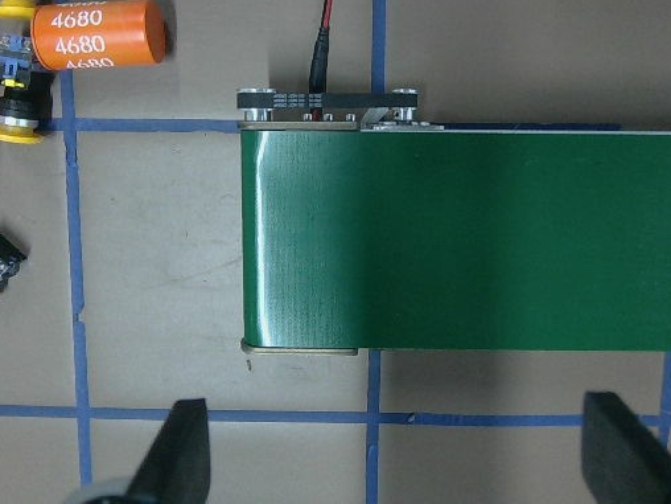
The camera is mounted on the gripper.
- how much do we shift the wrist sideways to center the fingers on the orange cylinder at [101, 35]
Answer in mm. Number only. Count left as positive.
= 182
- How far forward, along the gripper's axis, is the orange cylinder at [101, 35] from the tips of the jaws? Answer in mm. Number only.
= 279
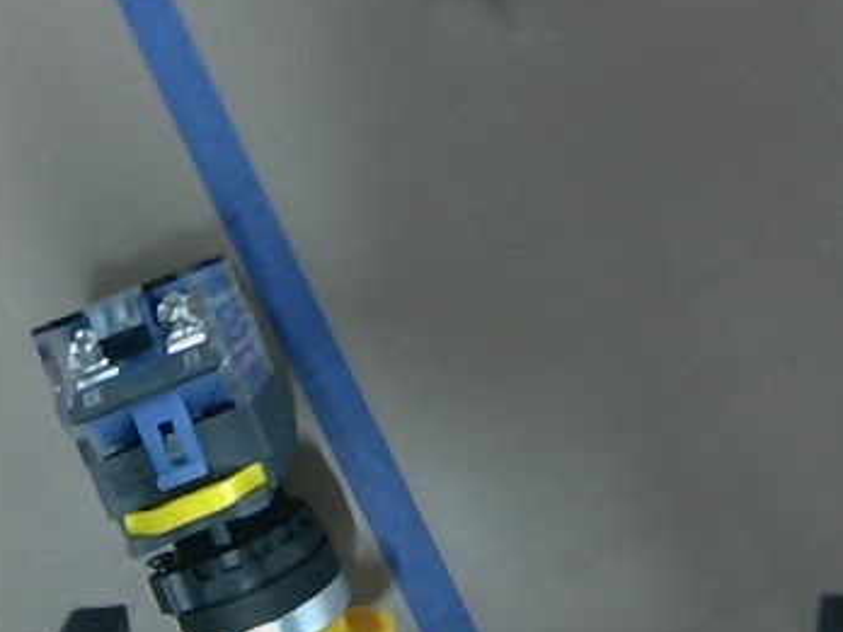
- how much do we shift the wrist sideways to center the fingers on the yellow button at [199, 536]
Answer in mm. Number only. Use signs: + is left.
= 43
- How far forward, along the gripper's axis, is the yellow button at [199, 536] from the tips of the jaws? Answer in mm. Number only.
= 33
